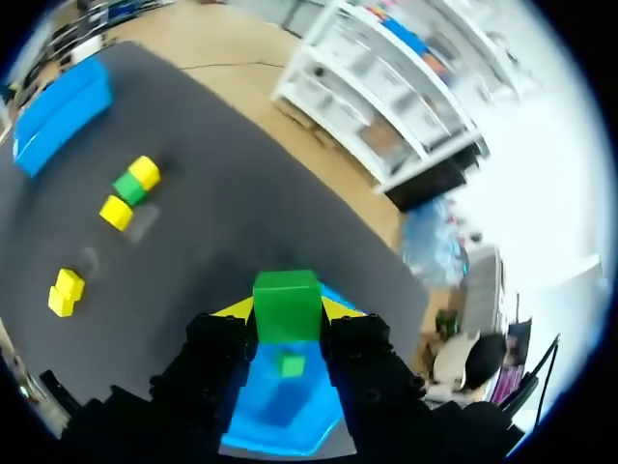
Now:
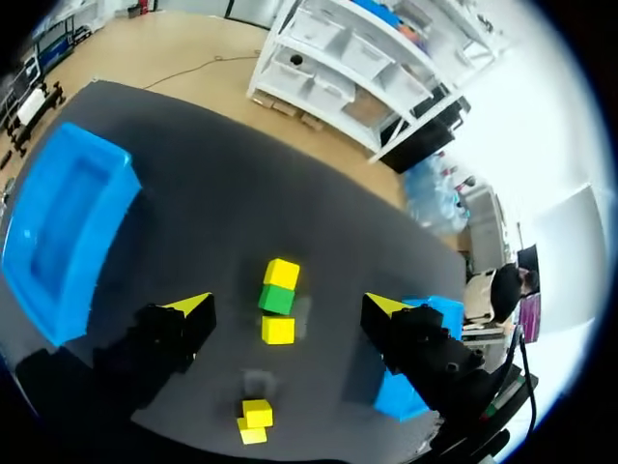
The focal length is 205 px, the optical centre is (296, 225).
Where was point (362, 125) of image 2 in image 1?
[374, 152]
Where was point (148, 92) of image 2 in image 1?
[153, 56]
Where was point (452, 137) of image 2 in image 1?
[463, 181]
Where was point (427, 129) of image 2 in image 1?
[441, 171]
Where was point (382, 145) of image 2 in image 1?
[390, 177]
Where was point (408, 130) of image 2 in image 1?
[418, 165]
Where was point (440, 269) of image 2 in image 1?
[375, 282]
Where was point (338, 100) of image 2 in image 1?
[352, 120]
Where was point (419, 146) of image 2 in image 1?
[430, 189]
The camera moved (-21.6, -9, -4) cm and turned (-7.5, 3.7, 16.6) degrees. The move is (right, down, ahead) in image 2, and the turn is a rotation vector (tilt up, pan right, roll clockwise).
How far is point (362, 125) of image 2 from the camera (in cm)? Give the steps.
Same point in image 1: (374, 152)
Lens distortion: too large to triangulate
Depth by eye ≈ 142.9 cm
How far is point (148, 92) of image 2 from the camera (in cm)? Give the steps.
Same point in image 1: (153, 56)
Lens distortion: too large to triangulate
Depth by eye ≈ 23.8 cm
